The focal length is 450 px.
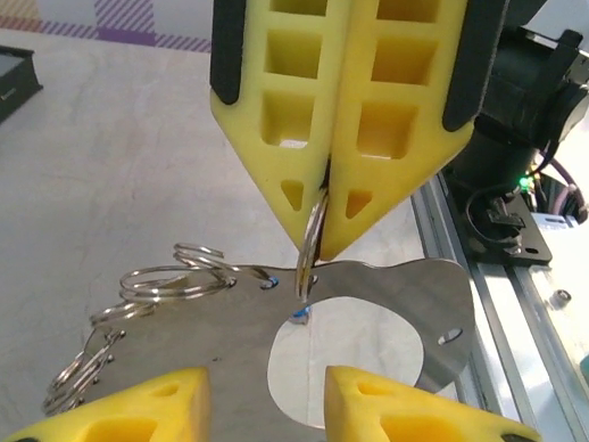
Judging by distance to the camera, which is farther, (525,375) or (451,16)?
(525,375)

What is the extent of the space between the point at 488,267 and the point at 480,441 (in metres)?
0.332

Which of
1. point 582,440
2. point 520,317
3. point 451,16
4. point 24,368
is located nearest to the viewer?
point 451,16

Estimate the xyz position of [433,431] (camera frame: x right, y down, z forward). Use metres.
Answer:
(0.022, 0.034, 0.073)

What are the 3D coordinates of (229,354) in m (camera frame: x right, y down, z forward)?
(-0.016, 0.032, 0.107)

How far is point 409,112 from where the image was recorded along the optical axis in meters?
0.084

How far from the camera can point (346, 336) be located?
0.984 feet

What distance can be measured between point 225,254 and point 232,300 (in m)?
0.246

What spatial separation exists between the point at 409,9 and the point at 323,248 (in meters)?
0.048

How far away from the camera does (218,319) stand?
96mm

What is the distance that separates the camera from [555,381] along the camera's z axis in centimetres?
29.9

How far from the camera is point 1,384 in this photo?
9.49 inches

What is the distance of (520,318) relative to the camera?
33.3 centimetres

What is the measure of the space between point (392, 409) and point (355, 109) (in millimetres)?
52

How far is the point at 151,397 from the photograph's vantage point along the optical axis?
2.97 inches

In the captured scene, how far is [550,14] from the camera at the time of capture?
0.325m

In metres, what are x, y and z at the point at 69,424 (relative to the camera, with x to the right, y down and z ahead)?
(-0.034, 0.031, 0.066)

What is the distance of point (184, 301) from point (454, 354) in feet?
0.243

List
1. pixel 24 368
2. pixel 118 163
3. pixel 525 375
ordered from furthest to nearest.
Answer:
pixel 118 163
pixel 525 375
pixel 24 368

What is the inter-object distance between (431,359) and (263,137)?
77 mm

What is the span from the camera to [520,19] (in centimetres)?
13.0

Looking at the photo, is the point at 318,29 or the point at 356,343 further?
the point at 356,343

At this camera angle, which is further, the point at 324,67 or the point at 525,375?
the point at 525,375
